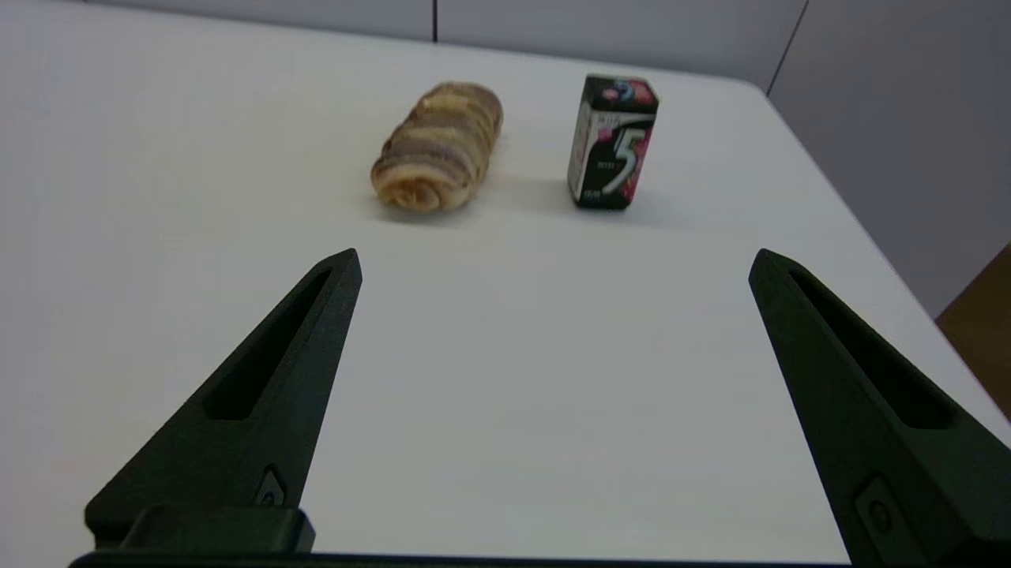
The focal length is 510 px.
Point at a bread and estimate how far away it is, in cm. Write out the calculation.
Pixel: (430, 168)
Edges: (398, 126), (487, 171)
Apparent size = √((487 − 398)² + (171 − 126)²) = 100 px
True size ≈ 6.7 cm
Distance = focal length × true size / apparent size = 510 × 6.7 / 100 = 34.2 cm
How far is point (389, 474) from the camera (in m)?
0.204
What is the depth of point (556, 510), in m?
0.200
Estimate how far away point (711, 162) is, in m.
0.443
